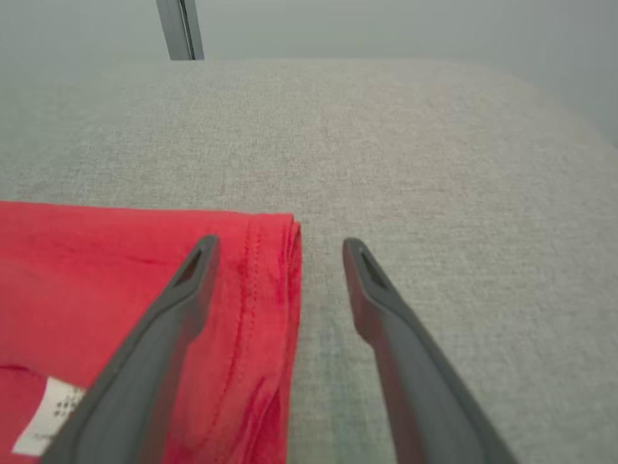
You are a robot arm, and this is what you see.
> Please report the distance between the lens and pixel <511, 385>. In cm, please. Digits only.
12.0
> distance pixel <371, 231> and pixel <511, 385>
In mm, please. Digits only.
82
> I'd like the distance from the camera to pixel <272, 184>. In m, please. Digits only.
0.174
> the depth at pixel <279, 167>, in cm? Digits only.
18.4
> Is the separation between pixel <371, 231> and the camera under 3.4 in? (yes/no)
no
